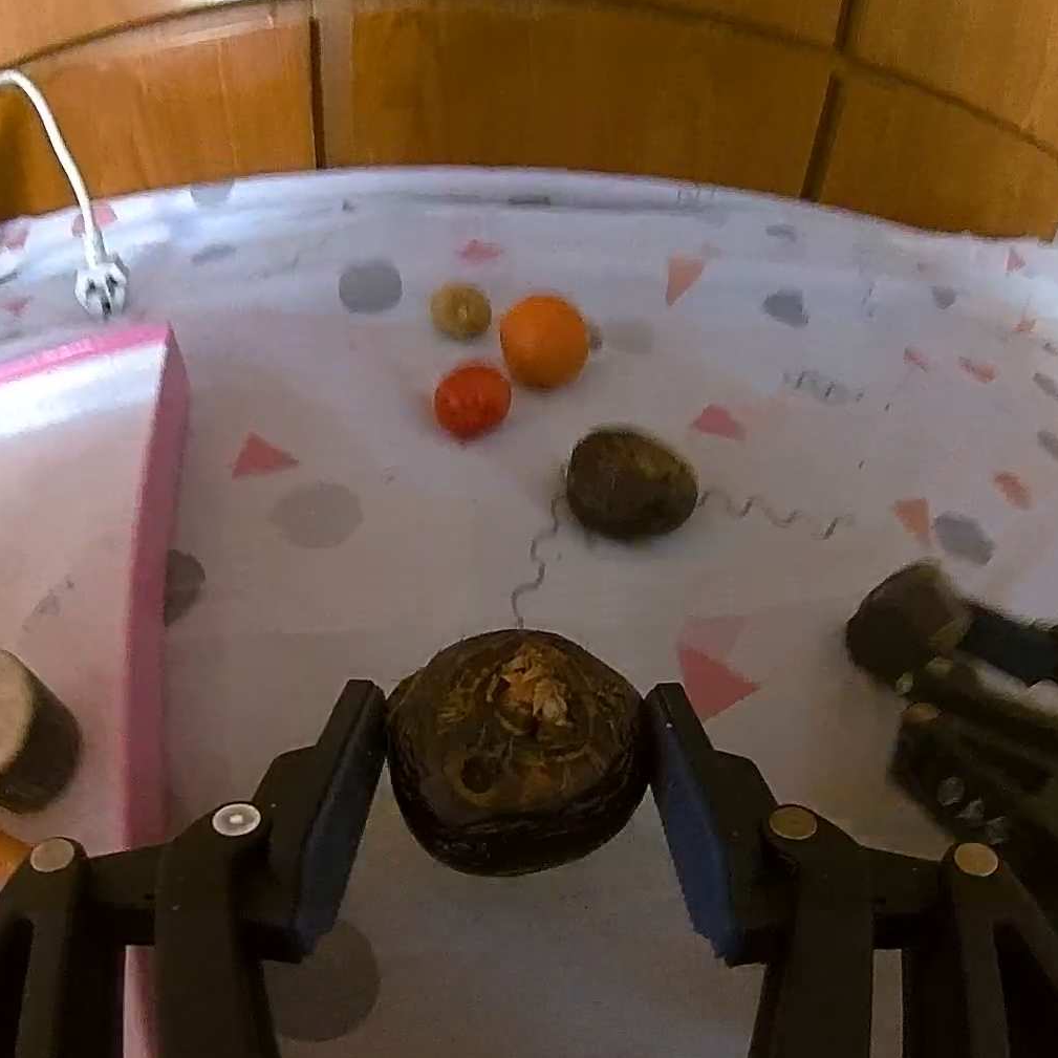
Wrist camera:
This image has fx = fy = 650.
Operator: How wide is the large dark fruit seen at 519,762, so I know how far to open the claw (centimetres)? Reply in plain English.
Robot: Side to side, the width of the large dark fruit seen at 519,762 is about 4.4 centimetres.
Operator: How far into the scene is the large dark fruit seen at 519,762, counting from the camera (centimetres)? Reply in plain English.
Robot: Along the camera's viewing axis, the large dark fruit seen at 519,762 is 9.8 centimetres out.
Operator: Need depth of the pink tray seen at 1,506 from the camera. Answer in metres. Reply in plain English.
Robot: The pink tray seen at 1,506 sits 0.187 metres from the camera.
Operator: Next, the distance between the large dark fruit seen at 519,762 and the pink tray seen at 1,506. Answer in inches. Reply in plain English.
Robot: distance from the large dark fruit seen at 519,762 to the pink tray seen at 1,506 is roughly 8.5 inches
